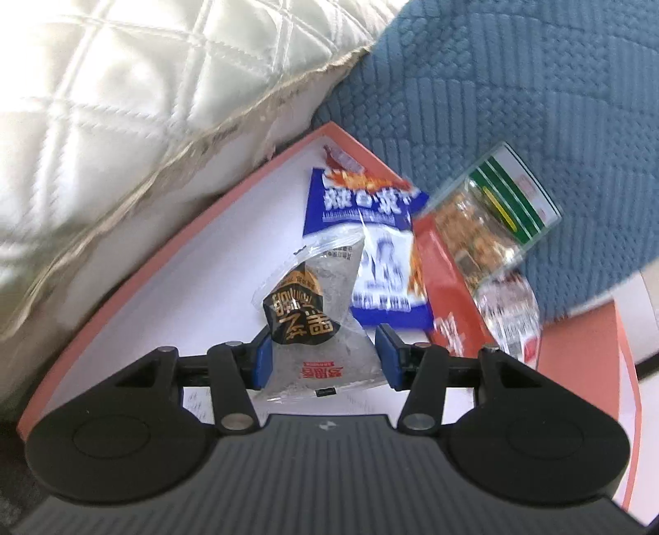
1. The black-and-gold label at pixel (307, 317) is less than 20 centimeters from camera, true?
Yes
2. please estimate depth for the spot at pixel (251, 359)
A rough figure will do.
About 10 centimeters from the camera.
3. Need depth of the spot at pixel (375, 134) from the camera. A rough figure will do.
About 28 centimeters from the camera.
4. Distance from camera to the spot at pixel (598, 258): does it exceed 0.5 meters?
No
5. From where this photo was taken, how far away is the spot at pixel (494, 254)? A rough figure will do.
The spot at pixel (494, 254) sits about 28 centimeters away.
